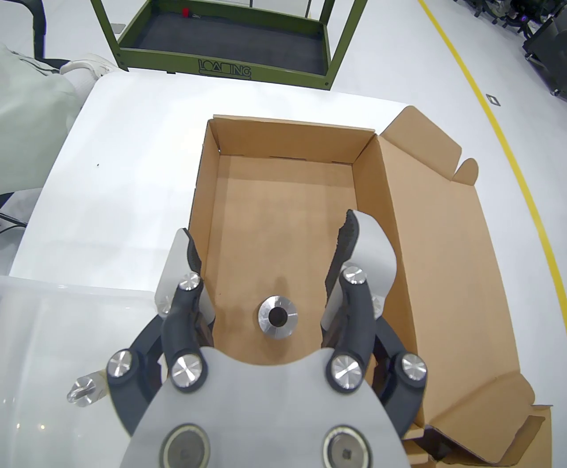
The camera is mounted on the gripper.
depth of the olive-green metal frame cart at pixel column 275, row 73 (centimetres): 62.3
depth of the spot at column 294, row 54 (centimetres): 72.4
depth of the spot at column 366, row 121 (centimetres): 37.4
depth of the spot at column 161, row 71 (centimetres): 62.0
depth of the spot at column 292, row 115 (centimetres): 36.2
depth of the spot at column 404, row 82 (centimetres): 141.6
